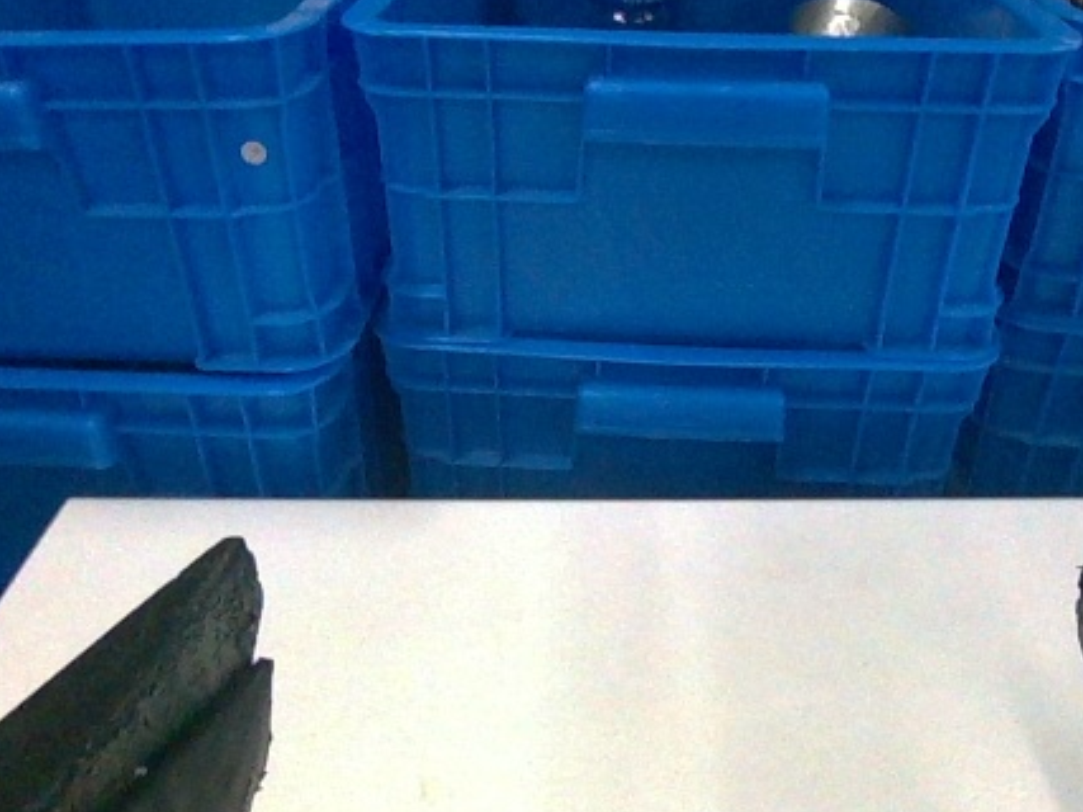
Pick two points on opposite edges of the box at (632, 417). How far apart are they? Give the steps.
Physical size ≈ 28.6 cm
Edge pixels: (401, 410), (956, 429)
Size in pixels = √((956 − 401)² + (429 − 410)²) = 555 px
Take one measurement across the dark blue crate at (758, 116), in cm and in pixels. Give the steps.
Physical size ≈ 29.0 cm
Edge pixels: (373, 105), (1038, 125)
Size in pixels = √((1038 − 373)² + (125 − 105)²) = 665 px
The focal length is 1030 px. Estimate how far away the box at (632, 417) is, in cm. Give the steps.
Depth = focal length × physical size ÷ size in pixels = 1030 × 28.6 ÷ 555 = 53.1 cm
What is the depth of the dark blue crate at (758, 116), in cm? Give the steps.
Depth = focal length × physical size ÷ size in pixels = 1030 × 29.0 ÷ 665 = 44.9 cm
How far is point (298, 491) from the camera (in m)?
0.509
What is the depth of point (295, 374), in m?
0.479
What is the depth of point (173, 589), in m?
0.088
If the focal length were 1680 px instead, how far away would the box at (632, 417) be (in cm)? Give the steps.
Depth = focal length × physical size ÷ size in pixels = 1680 × 28.6 ÷ 555 = 86.6 cm
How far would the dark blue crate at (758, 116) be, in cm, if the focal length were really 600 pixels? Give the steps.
Depth = focal length × physical size ÷ size in pixels = 600 × 29.0 ÷ 665 = 26.2 cm
